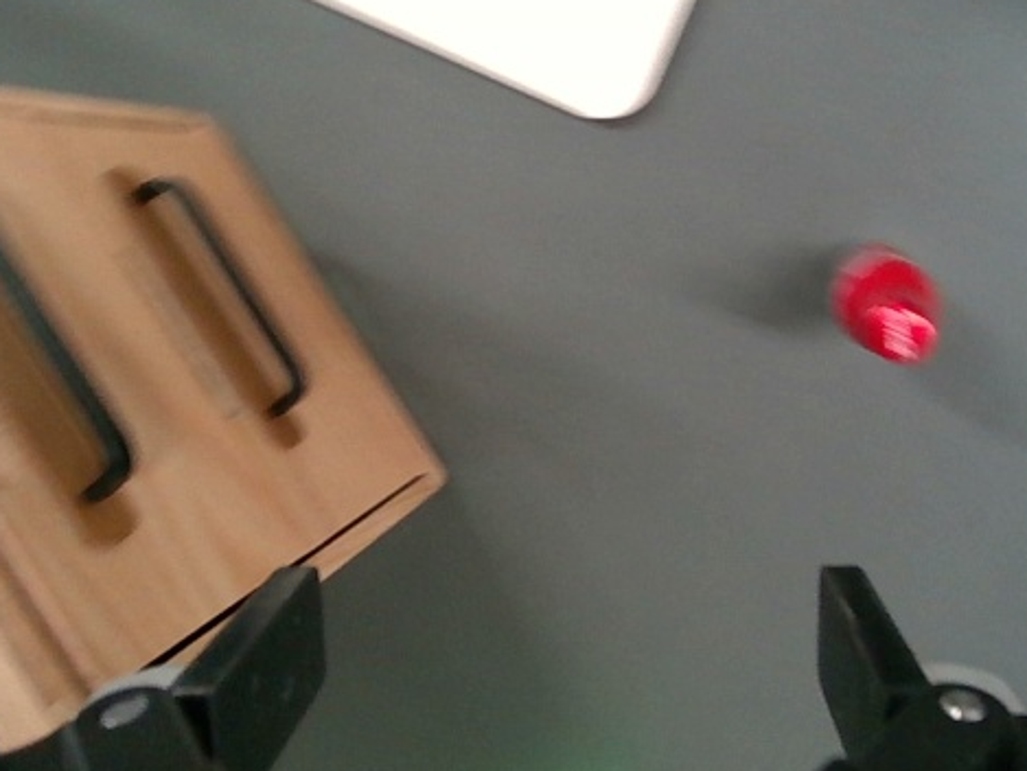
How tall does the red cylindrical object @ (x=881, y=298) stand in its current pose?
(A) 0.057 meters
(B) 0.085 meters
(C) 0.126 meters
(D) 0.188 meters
D

